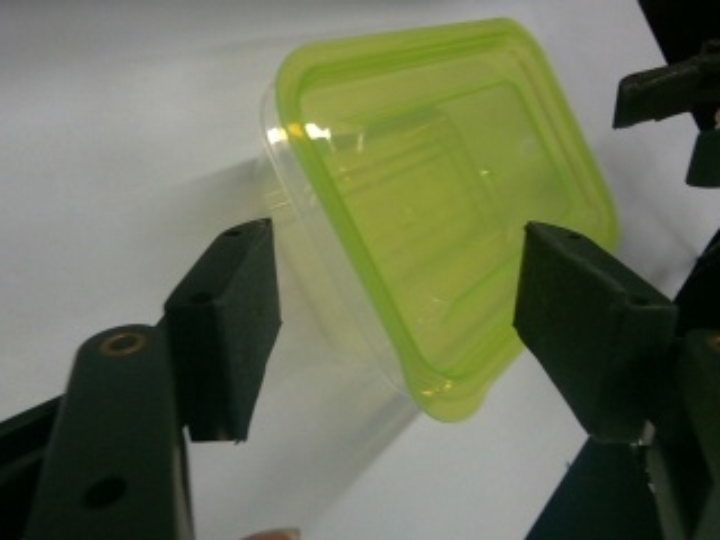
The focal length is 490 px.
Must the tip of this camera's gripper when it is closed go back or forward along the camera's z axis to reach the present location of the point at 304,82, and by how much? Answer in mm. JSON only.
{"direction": "forward", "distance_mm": 27}

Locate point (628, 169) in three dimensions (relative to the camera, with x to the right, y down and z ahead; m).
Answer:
(0.203, -0.076, 0.363)

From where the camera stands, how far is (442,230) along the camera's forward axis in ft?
0.70

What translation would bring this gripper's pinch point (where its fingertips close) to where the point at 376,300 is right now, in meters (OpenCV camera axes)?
(-0.007, 0.006, 0.019)

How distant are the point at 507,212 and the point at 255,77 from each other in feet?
0.43

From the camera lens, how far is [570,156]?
0.22 m

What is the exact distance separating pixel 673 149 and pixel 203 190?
0.44 m

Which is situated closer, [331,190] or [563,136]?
[331,190]

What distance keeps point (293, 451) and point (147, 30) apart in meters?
0.15

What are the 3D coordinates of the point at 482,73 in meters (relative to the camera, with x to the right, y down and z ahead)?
(0.053, -0.085, 0.210)

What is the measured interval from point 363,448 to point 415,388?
2.03 inches

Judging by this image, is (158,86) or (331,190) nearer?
(331,190)

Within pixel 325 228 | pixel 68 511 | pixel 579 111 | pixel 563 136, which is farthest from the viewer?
pixel 579 111

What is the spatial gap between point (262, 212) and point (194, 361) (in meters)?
0.10

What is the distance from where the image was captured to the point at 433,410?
0.435 feet

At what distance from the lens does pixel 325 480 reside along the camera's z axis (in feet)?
0.52

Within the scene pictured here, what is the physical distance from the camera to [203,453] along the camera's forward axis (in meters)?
0.14

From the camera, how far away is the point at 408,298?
0.20 m

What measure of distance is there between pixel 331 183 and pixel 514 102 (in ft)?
0.42

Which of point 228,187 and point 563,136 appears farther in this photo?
point 563,136

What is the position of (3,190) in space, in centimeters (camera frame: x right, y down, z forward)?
(-9.2, -2.1, 12.6)

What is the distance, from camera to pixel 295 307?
169mm

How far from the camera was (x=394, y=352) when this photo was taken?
0.426ft

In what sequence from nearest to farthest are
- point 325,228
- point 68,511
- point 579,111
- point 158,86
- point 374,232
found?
point 68,511, point 325,228, point 158,86, point 374,232, point 579,111

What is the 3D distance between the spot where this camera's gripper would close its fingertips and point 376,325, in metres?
0.03

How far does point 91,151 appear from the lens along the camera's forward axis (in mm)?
142

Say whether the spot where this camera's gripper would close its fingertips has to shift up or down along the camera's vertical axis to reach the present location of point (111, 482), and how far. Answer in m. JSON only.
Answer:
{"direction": "down", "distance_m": 0.019}
